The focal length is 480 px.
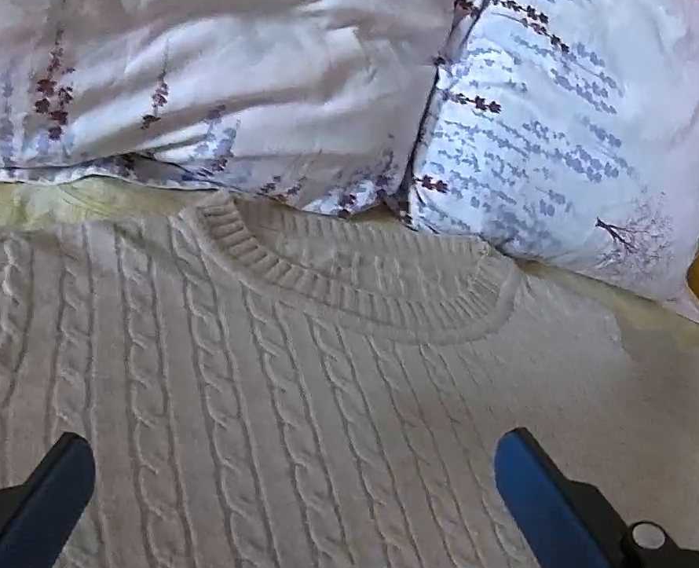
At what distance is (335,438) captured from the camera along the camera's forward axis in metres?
0.194

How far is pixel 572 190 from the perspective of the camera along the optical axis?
0.341m

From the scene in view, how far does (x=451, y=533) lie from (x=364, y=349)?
0.099 meters

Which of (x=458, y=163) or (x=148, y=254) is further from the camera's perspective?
(x=458, y=163)

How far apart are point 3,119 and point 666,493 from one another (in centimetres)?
45.4

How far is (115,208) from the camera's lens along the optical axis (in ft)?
0.781

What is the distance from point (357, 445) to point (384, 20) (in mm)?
247

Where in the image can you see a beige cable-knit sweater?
(284, 441)

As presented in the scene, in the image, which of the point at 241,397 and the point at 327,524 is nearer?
the point at 327,524

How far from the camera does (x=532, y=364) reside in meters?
0.287

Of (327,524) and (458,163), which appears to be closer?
(327,524)

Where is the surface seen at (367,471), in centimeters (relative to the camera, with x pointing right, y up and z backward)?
(0.8, -7.7, -18.8)

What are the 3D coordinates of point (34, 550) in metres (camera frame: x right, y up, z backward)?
(-0.059, -0.051, -0.067)

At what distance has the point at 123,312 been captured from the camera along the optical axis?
0.629 feet

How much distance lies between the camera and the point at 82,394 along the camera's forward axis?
156 mm

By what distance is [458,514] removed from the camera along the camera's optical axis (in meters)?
0.188

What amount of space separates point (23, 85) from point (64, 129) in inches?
1.39

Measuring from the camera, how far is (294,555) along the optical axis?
0.150 metres
